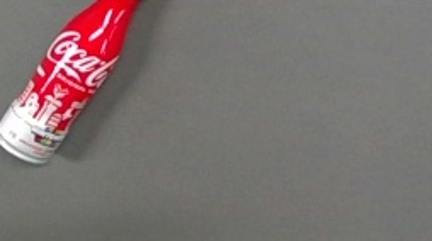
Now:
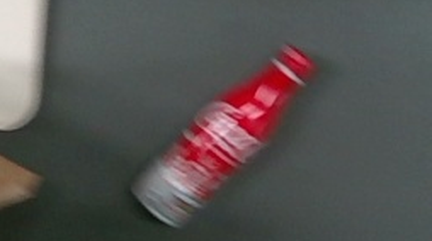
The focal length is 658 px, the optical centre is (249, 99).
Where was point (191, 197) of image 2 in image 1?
[47, 130]
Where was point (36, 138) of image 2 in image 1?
out of view
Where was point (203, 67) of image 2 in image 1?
out of view
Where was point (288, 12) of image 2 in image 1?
out of view
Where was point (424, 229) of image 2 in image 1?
[292, 127]
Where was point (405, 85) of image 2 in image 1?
out of view
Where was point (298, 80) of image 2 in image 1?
out of view
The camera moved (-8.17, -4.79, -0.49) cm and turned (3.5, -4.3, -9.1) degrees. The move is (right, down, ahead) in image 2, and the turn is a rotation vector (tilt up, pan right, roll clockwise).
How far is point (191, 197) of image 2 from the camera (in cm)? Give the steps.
In image 1: (47, 130)
Lens distortion: small
With the camera's turn undone = (47, 130) rotated by (-3.5, 4.3, 9.1) degrees = (94, 141)
Disparity in x = 94 - 191 = -97 px
Pixels from centre = 94 - 249 = -155 px
Depth = (focal length * move right - pixels from centre * move ahead) / disparity = (658 * (-8.17) - (-155) * (-0.49)) / (-97) = (-5375.86 - 75.95) / (-97) = -5451.81 / (-97) = 56.2 cm
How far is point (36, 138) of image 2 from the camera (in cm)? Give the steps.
In image 1: out of view, so can't triangulate
Estimated depth ≈ 62.0 cm
